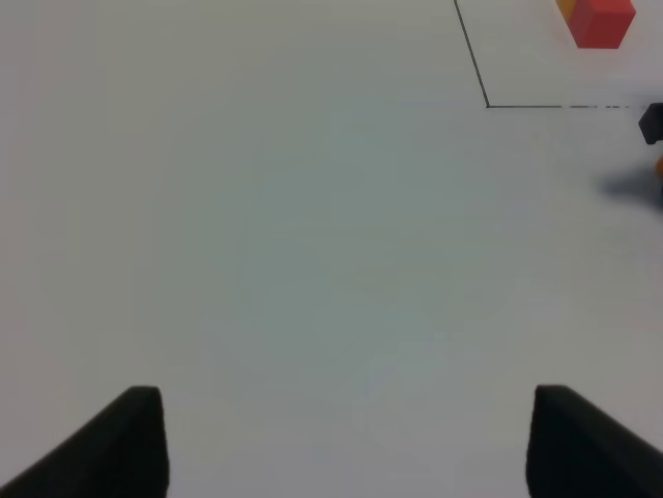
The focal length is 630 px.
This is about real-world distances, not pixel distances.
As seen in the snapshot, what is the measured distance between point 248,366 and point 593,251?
0.842ft

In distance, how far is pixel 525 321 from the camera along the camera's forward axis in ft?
1.338

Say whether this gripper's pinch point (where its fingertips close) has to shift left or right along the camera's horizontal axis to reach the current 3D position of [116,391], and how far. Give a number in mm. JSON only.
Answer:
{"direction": "left", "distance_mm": 126}

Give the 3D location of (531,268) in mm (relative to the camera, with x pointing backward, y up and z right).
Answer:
(-436, -11, 134)

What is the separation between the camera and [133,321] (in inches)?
15.08

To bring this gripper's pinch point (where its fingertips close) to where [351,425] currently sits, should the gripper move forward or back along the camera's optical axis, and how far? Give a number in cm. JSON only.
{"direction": "forward", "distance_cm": 23.0}

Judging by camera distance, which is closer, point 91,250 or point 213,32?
point 91,250

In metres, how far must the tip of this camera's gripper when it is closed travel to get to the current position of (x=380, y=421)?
0.242

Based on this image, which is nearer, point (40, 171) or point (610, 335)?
point (610, 335)

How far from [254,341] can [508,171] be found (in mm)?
246

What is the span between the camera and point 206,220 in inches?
17.24

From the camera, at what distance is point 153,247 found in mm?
419

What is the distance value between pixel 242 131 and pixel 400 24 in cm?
21.6

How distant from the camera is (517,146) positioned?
1.687ft

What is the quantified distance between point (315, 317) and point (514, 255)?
0.150 metres

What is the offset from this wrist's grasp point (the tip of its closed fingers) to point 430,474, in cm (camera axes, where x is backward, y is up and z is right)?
(-21.7, -8.9, 4.7)

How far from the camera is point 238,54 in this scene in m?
0.560

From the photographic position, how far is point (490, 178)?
0.488 meters

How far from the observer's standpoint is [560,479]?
10.8 cm

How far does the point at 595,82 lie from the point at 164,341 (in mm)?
445

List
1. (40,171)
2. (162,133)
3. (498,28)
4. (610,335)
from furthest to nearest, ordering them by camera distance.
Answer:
(498,28) → (162,133) → (40,171) → (610,335)

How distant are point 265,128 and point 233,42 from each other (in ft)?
0.389

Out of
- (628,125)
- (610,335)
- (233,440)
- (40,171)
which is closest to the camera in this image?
(233,440)

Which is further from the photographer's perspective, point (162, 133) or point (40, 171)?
point (162, 133)

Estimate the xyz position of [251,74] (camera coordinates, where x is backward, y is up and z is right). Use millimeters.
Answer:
(-545, 154, -74)

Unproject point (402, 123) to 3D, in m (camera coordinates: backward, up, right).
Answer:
(-0.521, 0.107, 0.054)

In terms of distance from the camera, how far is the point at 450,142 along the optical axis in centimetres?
51.1
